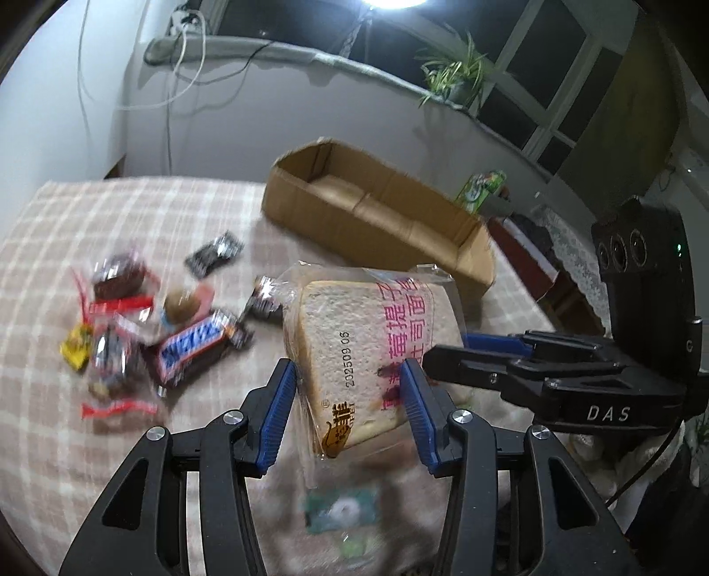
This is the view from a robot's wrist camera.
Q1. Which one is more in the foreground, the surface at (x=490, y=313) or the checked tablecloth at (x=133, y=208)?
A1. The checked tablecloth at (x=133, y=208) is nearer the lens.

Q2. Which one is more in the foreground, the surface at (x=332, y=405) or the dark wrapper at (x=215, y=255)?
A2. The surface at (x=332, y=405) is nearer the lens.

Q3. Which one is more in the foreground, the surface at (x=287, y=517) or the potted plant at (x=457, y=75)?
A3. The surface at (x=287, y=517) is nearer the lens.

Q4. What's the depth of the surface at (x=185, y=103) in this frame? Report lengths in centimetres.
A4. Roughly 45.4 cm.

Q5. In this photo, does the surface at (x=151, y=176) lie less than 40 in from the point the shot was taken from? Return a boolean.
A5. true

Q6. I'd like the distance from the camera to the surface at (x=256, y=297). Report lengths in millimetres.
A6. Its depth is about 196 mm.

